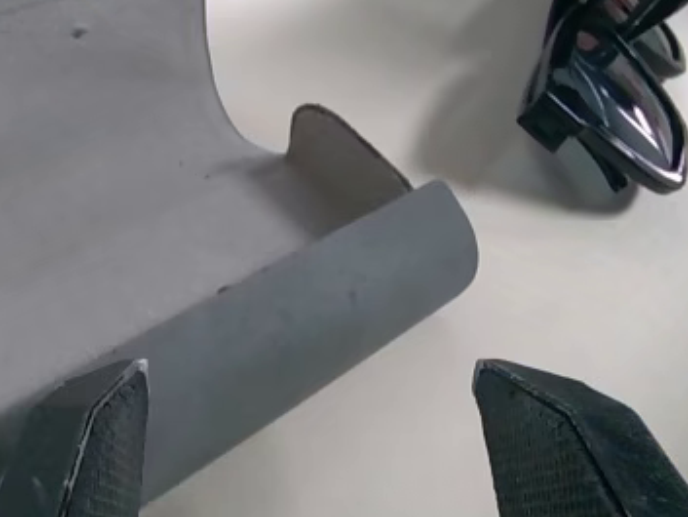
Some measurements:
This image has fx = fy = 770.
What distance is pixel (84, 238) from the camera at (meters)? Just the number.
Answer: 0.161
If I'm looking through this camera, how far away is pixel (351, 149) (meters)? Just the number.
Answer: 0.172
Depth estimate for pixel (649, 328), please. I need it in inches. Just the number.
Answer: 7.7
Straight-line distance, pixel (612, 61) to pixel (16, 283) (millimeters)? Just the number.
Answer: 166
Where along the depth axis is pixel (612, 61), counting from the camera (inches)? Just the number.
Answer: 8.7
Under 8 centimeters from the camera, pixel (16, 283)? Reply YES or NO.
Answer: NO
